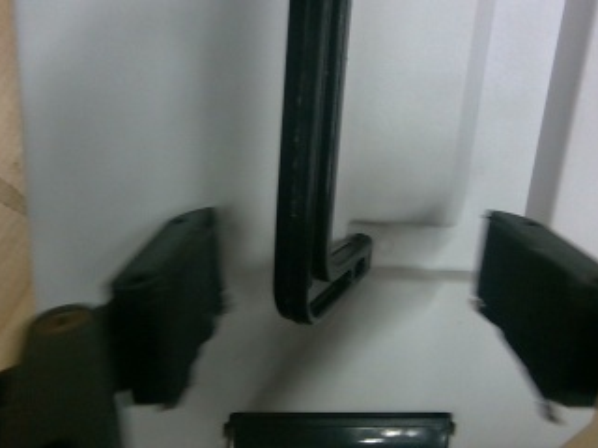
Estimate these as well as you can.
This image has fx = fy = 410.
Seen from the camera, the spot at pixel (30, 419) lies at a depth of 4.8 centimetres.
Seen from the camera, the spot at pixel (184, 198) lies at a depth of 10.9 centimetres.
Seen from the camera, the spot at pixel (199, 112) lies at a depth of 10.5 centimetres.
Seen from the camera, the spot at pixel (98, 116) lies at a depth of 10.3 centimetres.
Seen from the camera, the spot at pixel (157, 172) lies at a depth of 10.7 centimetres.
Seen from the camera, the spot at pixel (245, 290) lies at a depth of 11.5 centimetres.
